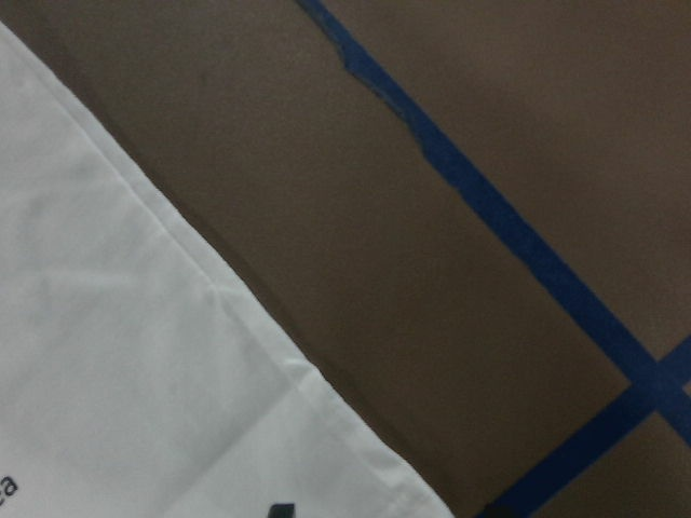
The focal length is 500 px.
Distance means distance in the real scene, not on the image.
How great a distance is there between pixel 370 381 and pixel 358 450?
0.071 ft

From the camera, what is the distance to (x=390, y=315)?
16.4cm

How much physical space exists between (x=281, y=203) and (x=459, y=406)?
0.292 ft

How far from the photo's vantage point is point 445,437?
159 mm

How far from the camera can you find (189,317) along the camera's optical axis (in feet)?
0.56

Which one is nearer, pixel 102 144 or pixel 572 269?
pixel 572 269

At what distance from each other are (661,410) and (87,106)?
0.721 ft

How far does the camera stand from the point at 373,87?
171 mm

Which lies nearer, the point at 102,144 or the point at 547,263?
the point at 547,263

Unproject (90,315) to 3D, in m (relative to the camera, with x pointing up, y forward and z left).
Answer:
(-0.020, 0.173, 0.089)

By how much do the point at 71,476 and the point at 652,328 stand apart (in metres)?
0.20

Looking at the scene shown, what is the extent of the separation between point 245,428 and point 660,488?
129mm

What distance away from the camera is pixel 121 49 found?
0.18 m

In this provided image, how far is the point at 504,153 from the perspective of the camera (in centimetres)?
16.4

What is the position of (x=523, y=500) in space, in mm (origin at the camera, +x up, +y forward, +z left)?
(-75, 154, -55)

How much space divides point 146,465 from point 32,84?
0.472 ft

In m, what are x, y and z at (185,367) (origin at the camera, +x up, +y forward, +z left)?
(-0.037, 0.168, 0.054)

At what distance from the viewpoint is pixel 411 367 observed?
0.16 meters

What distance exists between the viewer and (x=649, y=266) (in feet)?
0.51

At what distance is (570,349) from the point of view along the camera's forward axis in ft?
0.51
